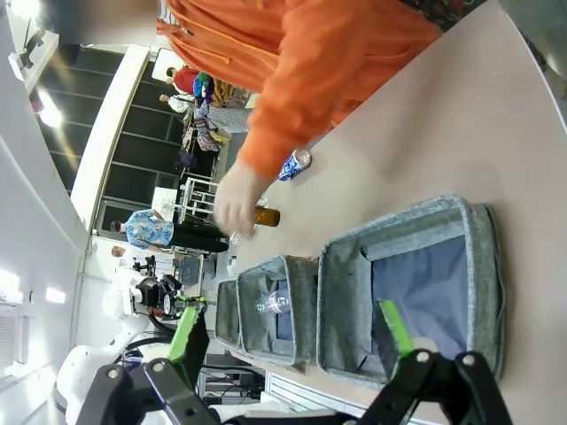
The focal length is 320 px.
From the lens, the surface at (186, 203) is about 539.8 cm away.
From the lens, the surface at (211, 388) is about 234.6 cm away.
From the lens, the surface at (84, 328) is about 460.7 cm away.
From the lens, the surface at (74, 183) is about 517.1 cm away.
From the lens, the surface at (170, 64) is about 589.1 cm away.
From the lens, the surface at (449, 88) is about 42.1 cm away.
